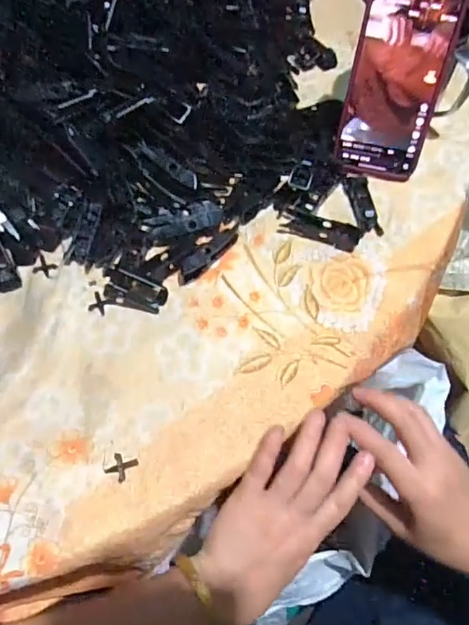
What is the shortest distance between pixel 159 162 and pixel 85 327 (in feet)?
0.50

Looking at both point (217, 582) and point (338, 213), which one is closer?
point (217, 582)

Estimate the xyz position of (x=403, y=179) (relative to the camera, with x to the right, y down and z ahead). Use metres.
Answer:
(0.157, -0.123, 0.438)

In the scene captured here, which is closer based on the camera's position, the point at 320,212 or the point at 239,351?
the point at 239,351

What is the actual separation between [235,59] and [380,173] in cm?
19.9

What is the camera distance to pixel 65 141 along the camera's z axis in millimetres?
393

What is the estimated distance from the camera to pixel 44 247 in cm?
40.1

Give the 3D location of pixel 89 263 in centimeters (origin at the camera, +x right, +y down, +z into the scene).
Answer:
(-12.1, -4.1, 39.9)

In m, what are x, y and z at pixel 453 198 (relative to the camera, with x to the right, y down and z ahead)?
(0.198, -0.103, 0.428)

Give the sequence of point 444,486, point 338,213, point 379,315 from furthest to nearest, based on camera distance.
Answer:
point 338,213
point 379,315
point 444,486

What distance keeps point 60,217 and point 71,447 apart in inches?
7.57

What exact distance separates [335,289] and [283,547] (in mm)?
196

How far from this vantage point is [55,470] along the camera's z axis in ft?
1.05

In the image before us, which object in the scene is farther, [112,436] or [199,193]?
[199,193]

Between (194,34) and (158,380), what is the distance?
368 mm

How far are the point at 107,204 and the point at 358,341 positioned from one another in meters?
0.24

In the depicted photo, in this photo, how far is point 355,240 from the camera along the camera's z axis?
0.41m

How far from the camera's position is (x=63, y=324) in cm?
36.8

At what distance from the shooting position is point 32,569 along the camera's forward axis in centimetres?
29.5

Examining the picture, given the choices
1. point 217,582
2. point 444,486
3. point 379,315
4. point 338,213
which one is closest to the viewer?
point 217,582

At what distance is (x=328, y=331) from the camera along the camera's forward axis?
1.216 ft

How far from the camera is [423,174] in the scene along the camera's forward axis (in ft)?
1.44

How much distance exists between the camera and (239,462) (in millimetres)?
326
